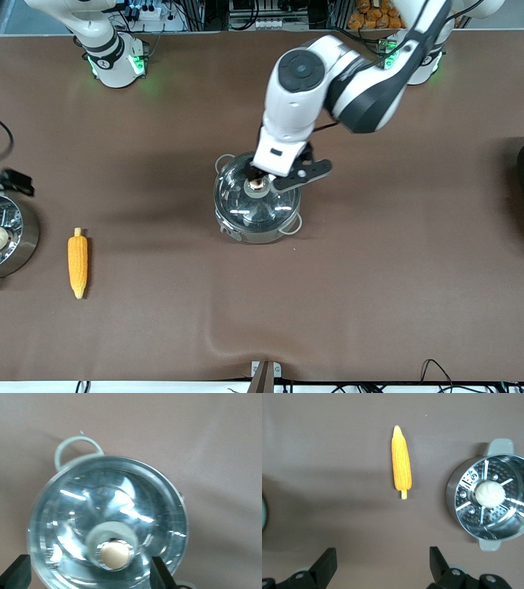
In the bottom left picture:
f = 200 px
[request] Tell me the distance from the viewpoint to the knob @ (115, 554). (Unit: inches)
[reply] 9.3
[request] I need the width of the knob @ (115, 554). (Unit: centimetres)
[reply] 3.5
